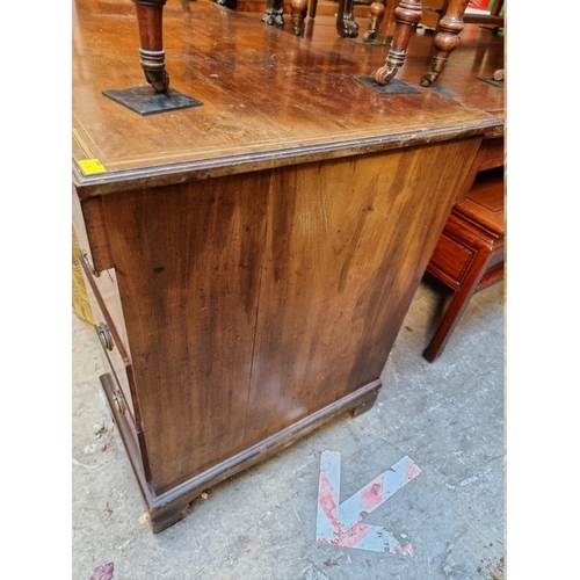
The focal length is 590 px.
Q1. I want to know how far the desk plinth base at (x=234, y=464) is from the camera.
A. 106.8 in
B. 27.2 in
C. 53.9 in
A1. C. 53.9 in

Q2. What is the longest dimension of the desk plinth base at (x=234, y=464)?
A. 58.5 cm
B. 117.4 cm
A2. A. 58.5 cm

